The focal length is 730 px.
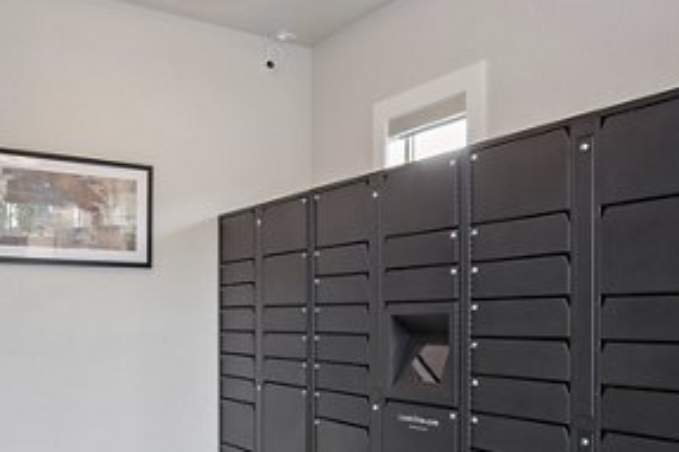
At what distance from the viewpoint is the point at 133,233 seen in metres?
4.02

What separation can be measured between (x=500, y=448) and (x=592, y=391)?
44 centimetres

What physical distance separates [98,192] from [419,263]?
1.97 meters

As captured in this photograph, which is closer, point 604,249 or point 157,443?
point 604,249

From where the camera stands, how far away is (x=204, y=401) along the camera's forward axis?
4.19m

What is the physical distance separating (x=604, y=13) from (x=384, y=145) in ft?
4.81

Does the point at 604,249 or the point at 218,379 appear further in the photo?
the point at 218,379

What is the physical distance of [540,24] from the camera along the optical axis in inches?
126

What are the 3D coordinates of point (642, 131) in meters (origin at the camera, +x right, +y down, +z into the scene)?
(0.83, -0.25, 2.06)

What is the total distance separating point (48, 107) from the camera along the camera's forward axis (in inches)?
151

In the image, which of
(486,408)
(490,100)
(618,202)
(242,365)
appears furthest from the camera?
(242,365)

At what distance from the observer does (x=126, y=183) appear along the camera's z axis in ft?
13.2

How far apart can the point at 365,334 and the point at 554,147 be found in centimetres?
119

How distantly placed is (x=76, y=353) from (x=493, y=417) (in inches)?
91.8

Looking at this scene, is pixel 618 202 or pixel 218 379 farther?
pixel 218 379

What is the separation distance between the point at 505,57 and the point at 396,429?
1708 millimetres

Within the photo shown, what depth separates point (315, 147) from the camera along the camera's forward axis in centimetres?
473

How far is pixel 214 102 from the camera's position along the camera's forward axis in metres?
4.40

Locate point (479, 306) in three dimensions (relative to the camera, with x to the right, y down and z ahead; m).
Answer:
(0.48, 0.28, 2.53)

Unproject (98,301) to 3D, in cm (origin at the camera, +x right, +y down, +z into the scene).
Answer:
(-130, 41, 388)

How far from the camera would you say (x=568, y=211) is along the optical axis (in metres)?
2.24

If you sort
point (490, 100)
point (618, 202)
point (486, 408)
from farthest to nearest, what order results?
1. point (490, 100)
2. point (486, 408)
3. point (618, 202)

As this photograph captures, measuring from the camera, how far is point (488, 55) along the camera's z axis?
3.45m
